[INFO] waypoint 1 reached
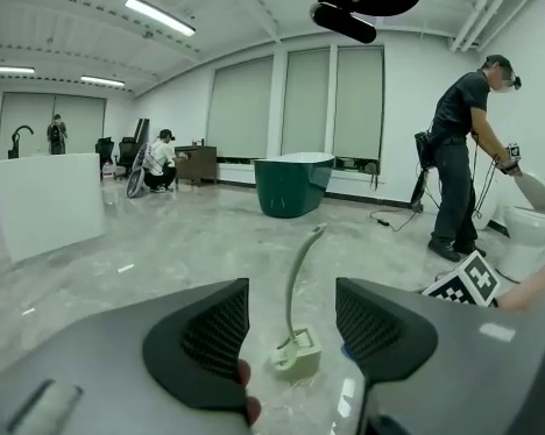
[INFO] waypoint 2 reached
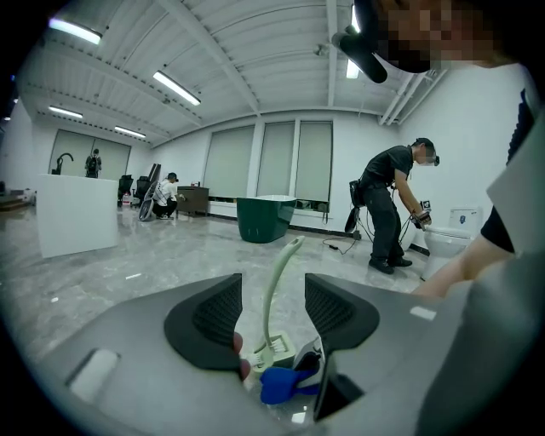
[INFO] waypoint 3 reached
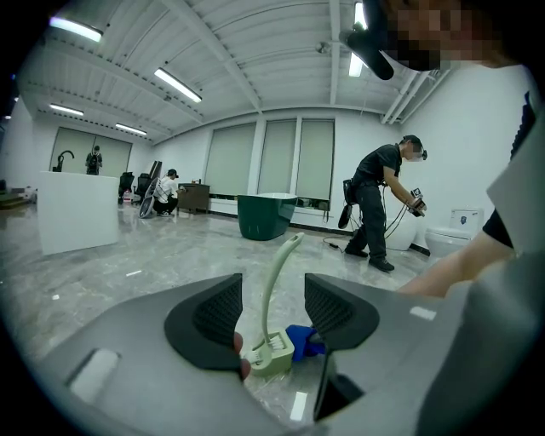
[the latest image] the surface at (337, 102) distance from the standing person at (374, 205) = 2.52m
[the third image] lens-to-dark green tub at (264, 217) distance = 1.37m
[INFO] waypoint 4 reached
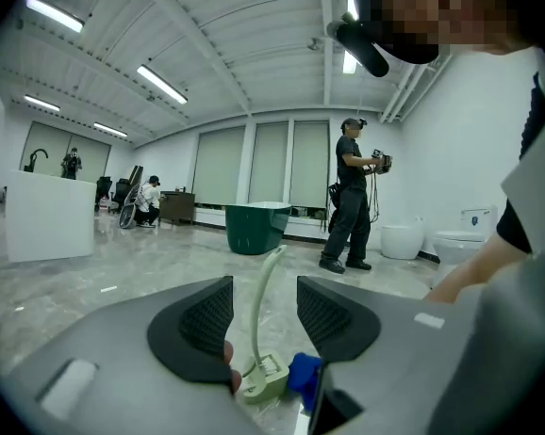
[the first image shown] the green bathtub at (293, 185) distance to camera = 1.41m
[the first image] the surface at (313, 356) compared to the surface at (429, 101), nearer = The surface at (313, 356)
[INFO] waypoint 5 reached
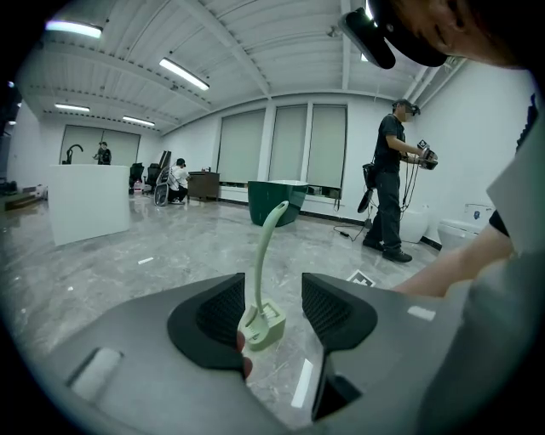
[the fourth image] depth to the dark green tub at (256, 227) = 1.38m
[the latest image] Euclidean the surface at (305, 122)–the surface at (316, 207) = 1.88m
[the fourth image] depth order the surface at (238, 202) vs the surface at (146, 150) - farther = The surface at (146, 150)
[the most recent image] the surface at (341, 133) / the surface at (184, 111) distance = 4.57m
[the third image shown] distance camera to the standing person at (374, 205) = 0.97m
